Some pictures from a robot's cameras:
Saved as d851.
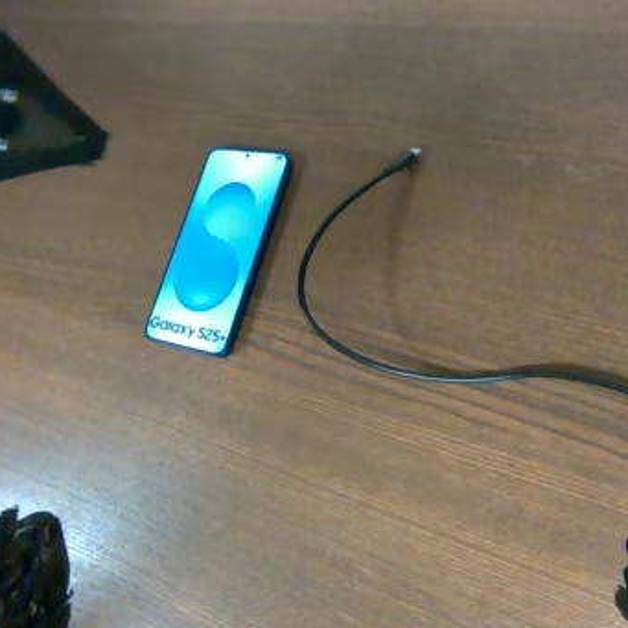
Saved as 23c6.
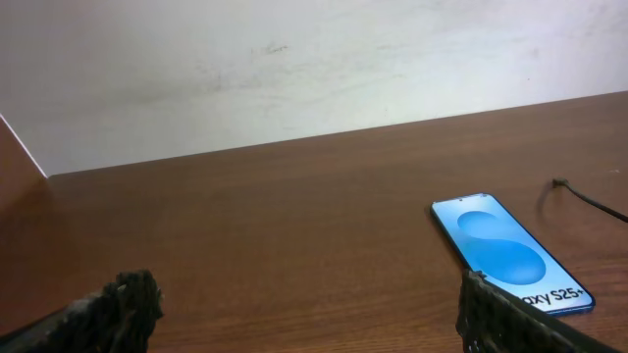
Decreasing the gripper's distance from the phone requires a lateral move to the right.
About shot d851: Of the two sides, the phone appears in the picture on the left.
